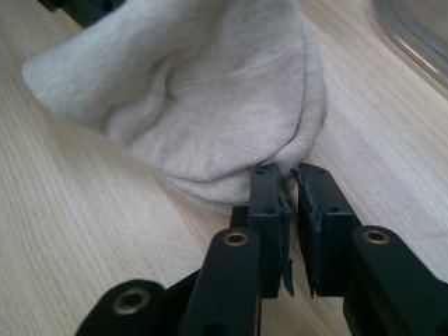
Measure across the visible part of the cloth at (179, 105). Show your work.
Actual span: about 7.9 cm
Endpoints: (45, 105), (324, 105)
Span in pixels = 324 - 45 = 279 px
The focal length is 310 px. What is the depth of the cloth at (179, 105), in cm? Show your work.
Distance = focal length * actual span / span in pixels = 310 * 7.9 / 279 = 8.8 cm
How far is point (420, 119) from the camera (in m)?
0.12
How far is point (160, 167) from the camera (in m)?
0.10
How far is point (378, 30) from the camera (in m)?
0.14
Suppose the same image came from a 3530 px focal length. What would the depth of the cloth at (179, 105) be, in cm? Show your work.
Distance = focal length * actual span / span in pixels = 3530 * 7.9 / 279 = 100.0 cm
